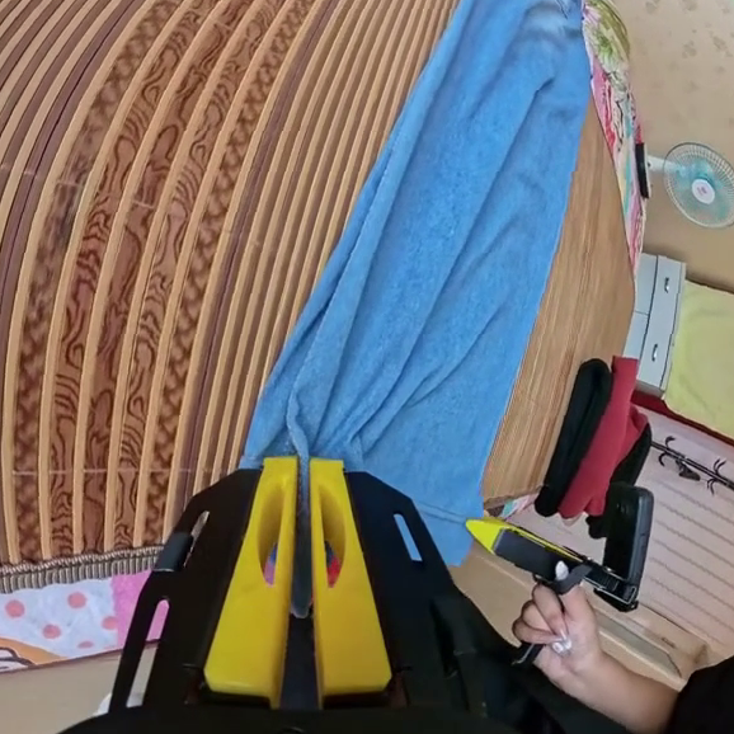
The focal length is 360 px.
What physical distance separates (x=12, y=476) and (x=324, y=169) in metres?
0.152

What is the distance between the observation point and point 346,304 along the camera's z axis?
14.0 cm

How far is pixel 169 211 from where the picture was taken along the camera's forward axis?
0.095m

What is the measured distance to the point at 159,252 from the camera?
0.314ft

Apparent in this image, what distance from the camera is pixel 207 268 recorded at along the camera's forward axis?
0.108m

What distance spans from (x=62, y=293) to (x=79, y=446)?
46mm

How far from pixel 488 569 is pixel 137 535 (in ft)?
6.002

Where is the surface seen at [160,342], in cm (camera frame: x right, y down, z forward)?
(-6.3, -1.1, 10.1)

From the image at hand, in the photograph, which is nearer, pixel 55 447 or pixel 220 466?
pixel 55 447

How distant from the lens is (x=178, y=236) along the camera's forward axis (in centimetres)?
9.9

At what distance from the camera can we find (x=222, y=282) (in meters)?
0.113

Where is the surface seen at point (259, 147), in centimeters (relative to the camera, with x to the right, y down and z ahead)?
(-3.3, -7.9, 11.3)

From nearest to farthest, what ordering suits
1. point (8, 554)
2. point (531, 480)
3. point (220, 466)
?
point (8, 554), point (220, 466), point (531, 480)

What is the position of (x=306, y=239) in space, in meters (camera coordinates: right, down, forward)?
(-0.021, -0.050, 0.136)

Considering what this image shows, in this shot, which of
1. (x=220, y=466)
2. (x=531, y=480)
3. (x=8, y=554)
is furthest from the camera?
(x=531, y=480)

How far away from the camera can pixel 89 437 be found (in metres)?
0.086

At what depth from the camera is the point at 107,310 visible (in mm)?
87

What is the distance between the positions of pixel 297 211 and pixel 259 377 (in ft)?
0.212

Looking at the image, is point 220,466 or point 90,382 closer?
point 90,382

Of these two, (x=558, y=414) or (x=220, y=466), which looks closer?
(x=220, y=466)

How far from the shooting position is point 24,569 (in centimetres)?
6.7
